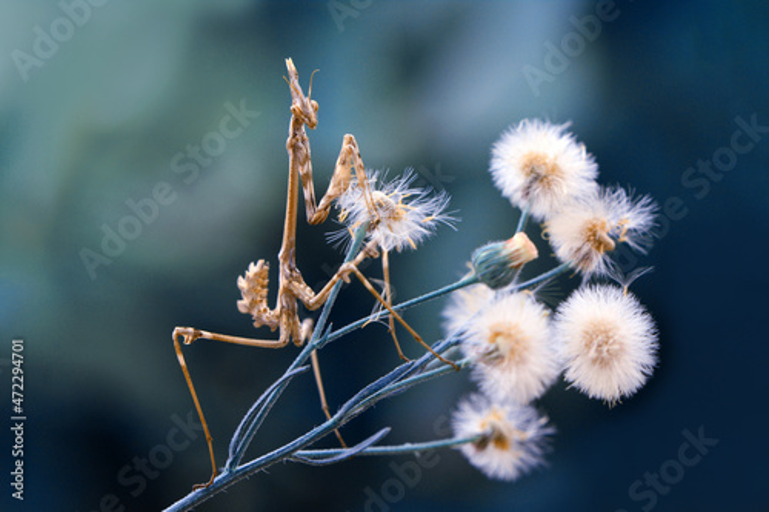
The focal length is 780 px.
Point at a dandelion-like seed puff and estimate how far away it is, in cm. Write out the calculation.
Location: (606, 342)
Endpoints: (588, 286), (622, 397)
Size in pixels = √((622 − 588)² + (397 − 286)²) = 116 px
Real size ≈ 1.4 cm
Distance from the camera = focal length × real size ÷ size in pixels = 780 × 1.4 ÷ 116 = 9.4 cm
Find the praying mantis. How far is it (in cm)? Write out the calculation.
Location: (286, 252)
Endpoints: (206, 486), (311, 77)
Size in pixels = √((311 − 206)² + (486 − 77)²) = 422 px
Real size ≈ 6.0 cm
Distance from the camera = focal length × real size ÷ size in pixels = 780 × 6.0 ÷ 422 = 11.1 cm
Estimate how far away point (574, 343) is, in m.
0.09
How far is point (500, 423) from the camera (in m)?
0.10
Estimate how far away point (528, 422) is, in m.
0.10
